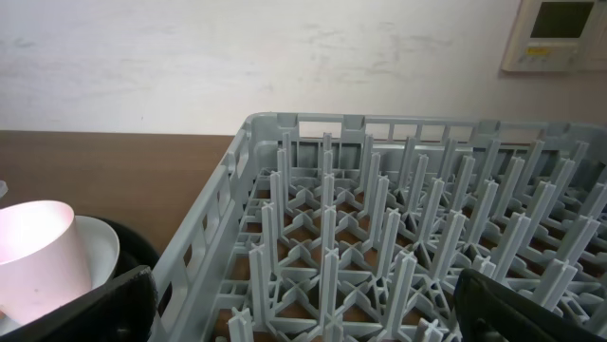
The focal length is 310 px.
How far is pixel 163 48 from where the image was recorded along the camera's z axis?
0.558 meters

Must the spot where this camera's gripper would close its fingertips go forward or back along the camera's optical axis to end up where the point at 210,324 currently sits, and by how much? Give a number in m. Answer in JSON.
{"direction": "forward", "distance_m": 0.158}

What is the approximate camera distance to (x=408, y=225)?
37.3 cm

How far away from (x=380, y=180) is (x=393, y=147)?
15.1 cm

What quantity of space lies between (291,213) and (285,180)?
1.99 inches

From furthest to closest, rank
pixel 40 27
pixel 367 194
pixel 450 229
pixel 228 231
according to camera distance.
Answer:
1. pixel 40 27
2. pixel 367 194
3. pixel 228 231
4. pixel 450 229

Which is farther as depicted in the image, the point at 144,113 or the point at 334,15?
the point at 144,113

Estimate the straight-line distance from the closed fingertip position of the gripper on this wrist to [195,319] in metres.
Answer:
0.172

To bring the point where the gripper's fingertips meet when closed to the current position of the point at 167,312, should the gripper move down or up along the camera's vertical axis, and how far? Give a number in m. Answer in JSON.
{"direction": "down", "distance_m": 0.060}

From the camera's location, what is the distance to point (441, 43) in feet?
1.781

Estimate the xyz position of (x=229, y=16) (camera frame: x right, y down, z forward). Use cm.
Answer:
(-12.3, -26.6, 53.1)

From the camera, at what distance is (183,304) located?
0.698ft

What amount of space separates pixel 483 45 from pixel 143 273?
0.637 m

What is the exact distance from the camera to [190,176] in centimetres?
49.4

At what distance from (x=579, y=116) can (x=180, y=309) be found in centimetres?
77.0

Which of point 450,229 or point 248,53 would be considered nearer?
point 450,229

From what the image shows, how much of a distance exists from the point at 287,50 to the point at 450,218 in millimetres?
415

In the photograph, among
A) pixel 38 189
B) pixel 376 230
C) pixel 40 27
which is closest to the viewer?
pixel 376 230

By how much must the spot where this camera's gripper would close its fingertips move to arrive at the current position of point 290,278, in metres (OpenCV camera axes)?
(-0.009, 0.070, 0.201)

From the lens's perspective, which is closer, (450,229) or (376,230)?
(450,229)

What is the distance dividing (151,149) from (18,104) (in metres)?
0.308

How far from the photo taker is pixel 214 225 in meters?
0.285

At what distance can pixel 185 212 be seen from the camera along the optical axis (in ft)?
1.350

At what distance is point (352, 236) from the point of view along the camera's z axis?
360 millimetres

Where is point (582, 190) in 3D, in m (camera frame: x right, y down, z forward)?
(0.400, 0.029, 0.432)

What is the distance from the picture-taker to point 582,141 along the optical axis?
0.420 meters

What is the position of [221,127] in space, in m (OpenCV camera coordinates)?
(-0.162, -0.086, 0.629)
